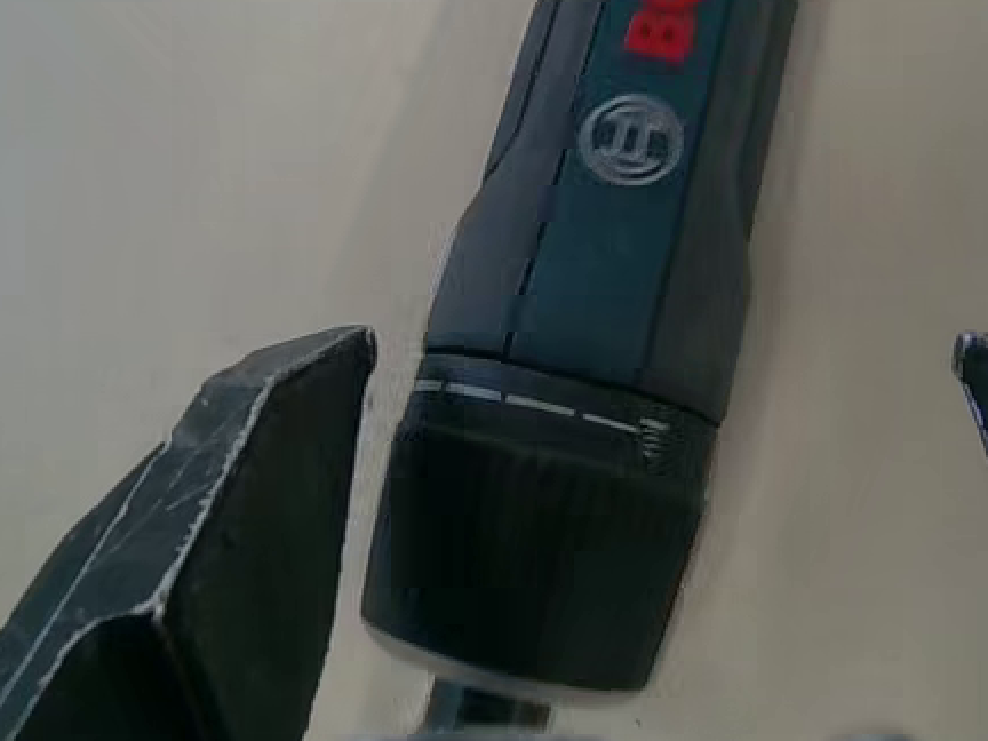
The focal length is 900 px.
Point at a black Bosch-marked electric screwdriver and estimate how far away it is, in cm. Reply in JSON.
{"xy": [552, 447], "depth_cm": 9.8}
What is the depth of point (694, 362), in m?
0.097
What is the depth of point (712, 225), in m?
0.102
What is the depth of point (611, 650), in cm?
10.1
